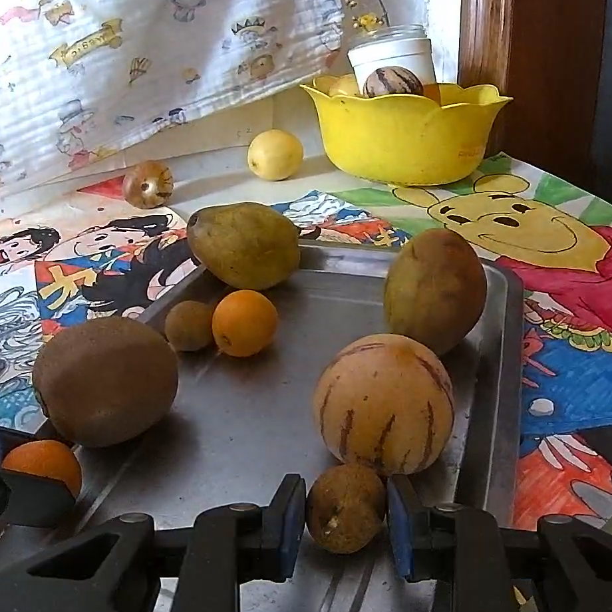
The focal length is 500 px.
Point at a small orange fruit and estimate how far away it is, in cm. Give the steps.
Position in the image: (245, 318)
Edges: (211, 323), (277, 323)
Apparent size = 277 - 211 = 66 px
Actual size ≈ 3.3 cm
Depth = focal length * actual size / apparent size = 500 * 3.3 / 66 = 25.0 cm
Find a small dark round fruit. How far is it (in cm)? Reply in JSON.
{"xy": [348, 498], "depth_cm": 13.5}
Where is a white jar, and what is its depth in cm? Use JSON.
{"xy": [397, 45], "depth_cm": 38.7}
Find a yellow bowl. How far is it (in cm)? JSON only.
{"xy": [386, 138], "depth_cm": 41.3}
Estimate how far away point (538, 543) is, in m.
0.084
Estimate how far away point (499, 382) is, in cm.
20.7
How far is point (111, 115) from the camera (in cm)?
40.0
